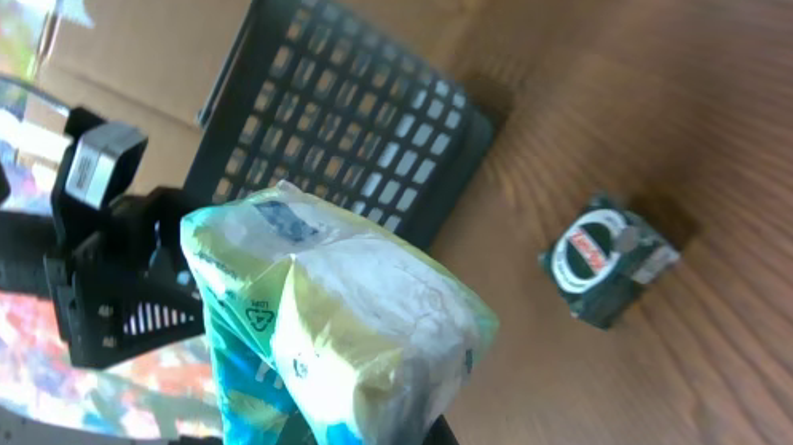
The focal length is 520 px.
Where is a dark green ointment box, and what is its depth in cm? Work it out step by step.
Pixel: (610, 254)
Endpoints: (565, 300), (644, 221)
Span in the image = sqrt((644 - 565)^2 + (300 - 221)^2) = 112 px
Actual span: about 6.3 cm
Distance from the camera = focal length * actual span / span in the image = 520 * 6.3 / 112 = 29.2 cm
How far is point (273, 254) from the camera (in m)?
0.081
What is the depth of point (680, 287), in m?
0.274
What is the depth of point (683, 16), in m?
0.358
